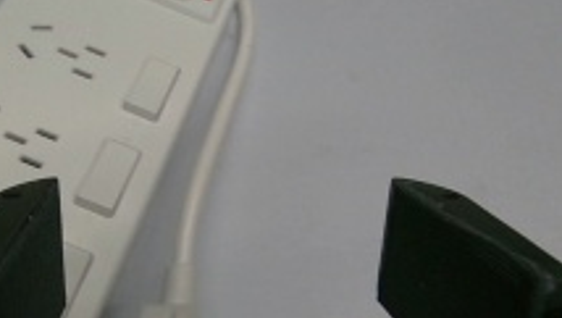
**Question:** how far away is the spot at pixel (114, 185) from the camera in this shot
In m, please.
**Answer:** 0.192 meters

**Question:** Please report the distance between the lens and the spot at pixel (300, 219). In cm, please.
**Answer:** 24.2 centimeters

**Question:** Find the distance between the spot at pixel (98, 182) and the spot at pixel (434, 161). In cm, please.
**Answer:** 16.5 centimeters

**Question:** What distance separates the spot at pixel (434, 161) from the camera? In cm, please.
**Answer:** 28.6 centimeters

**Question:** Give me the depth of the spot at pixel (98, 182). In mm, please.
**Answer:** 190 millimeters

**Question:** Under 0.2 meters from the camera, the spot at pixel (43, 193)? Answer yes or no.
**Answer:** yes

